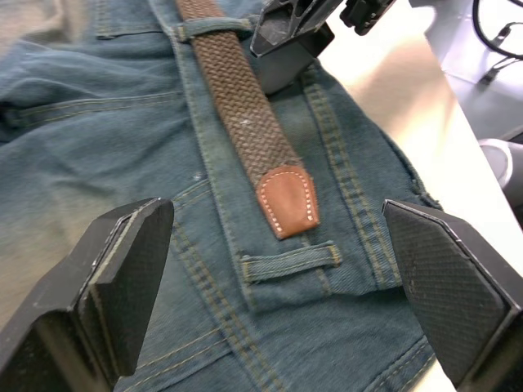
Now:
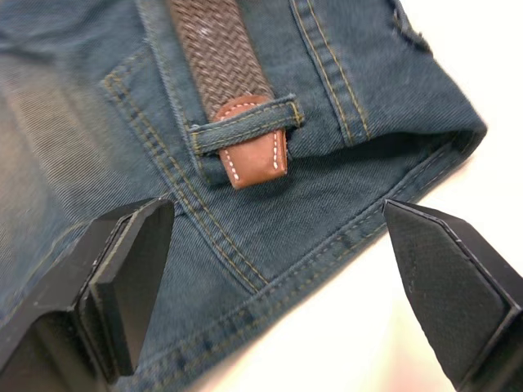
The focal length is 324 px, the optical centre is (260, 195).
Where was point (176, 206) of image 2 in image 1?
[224, 344]
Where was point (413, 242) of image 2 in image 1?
on the gripper
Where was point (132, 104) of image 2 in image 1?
[183, 237]
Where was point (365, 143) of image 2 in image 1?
[396, 289]
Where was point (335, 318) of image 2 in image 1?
out of view
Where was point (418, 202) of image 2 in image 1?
hidden
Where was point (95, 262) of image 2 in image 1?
on the gripper
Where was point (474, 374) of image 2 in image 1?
on the gripper
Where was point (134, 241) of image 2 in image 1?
on the gripper
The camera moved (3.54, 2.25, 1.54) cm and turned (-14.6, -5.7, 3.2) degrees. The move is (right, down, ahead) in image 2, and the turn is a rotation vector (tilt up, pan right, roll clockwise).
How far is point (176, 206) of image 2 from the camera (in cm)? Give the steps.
Match in image 1: (224, 344)
Lens distortion: small
Without the rotation = (224, 344) rotated by (14.6, 5.7, -3.2) degrees = (264, 253)
Shift in x = 264 - 176 = 88 px
Pixels from centre = 264 - 260 = 4 px
Depth = (focal length · move right - pixels from centre · move ahead) / shift = (324 · 3.54 - 4 · 1.54) / 88 = (1146.96 - 6.16) / 88 = 1140.8 / 88 = 13.0 cm
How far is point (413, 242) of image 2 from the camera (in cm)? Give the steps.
Match in image 1: it moves with the camera, so can't triangulate
Depth ≈ 8.6 cm
